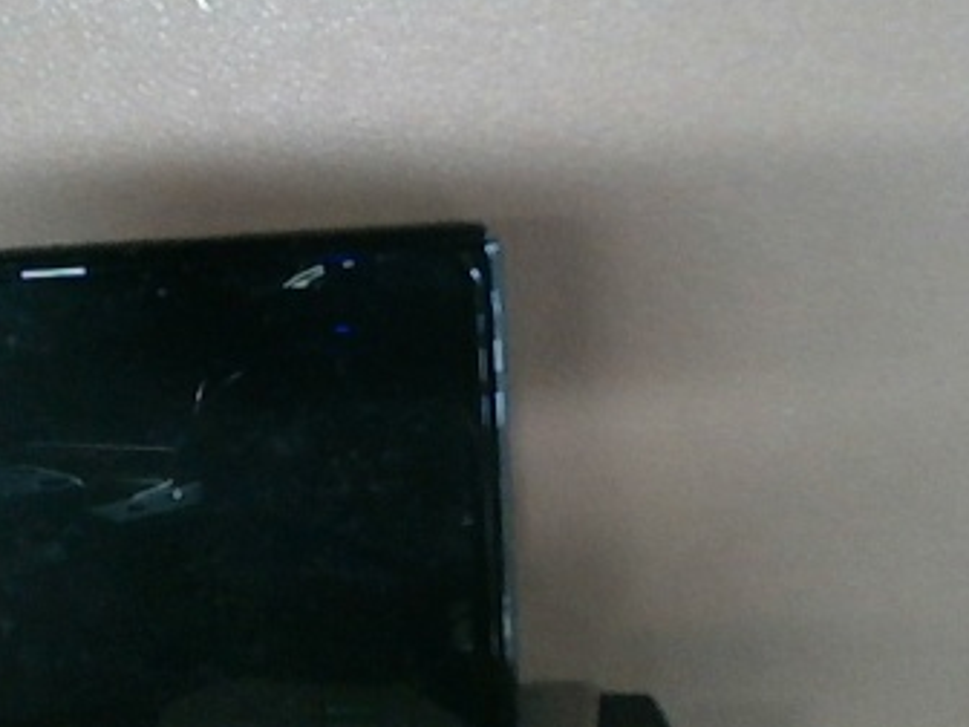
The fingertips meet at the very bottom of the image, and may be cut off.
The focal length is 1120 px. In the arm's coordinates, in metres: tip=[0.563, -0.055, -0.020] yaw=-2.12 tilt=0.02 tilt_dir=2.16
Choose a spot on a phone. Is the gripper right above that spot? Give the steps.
Phone: at (206, 610)
Where the gripper would land: (279, 719)
Gap right in the image ~ -0.006 m
Gap up in the image ~ 0.029 m
Image right, in the arm's axes = (cos(yaw), sin(yaw)) = (cos(-2.12), sin(-2.12)) = (-0.522, -0.853)
Image up, in the arm's axes = (-sin(yaw), cos(yaw)) = (0.853, -0.522)
Move = gap right * image right + gap up * image up = -0.006 * (-0.522, -0.853) + 0.029 * (0.853, -0.522) = (0.028, -0.010) m
Goal = tip + move = (0.563, -0.055) + (0.028, -0.010) = (0.591, -0.065) m
Distance to move = sqrt(0.028**2 + (-0.010)**2) = 0.030 m
Lined up (within 0.02 m)? 0.030 >= 0.02, so no
